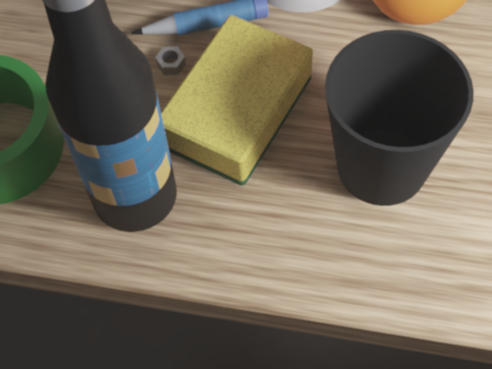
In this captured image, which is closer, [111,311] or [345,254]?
[345,254]

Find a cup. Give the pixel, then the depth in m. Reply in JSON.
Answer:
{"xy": [394, 111], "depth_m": 0.600}

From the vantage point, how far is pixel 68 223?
59.4cm

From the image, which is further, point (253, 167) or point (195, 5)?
point (195, 5)

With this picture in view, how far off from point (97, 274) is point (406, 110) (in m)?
0.239

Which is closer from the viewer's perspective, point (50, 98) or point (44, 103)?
point (50, 98)

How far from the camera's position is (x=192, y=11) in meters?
0.657

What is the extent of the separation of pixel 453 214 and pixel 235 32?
0.202 meters

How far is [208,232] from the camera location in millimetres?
588

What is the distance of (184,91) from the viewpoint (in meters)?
0.600

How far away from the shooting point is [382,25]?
66.7 centimetres

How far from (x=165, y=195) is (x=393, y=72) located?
17.3 cm

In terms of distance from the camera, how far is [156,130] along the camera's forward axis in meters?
0.511

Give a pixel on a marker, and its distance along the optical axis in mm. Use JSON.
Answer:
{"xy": [206, 18], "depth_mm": 656}

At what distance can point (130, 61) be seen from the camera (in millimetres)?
460

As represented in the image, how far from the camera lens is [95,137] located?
0.480m

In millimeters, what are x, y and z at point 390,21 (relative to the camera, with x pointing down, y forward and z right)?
(-127, 669, 113)

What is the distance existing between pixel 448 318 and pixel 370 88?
0.528 feet

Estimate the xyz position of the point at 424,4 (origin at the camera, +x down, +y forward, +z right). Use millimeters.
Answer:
(-129, 617, 128)
